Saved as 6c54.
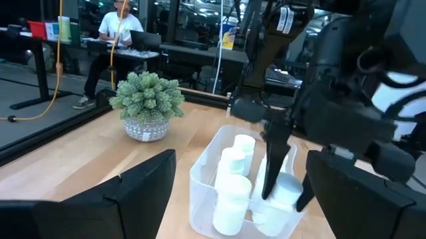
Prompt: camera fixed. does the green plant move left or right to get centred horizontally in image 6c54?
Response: Right.

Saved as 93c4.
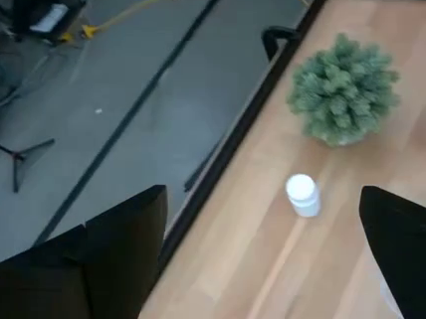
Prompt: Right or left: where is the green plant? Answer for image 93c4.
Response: Right.

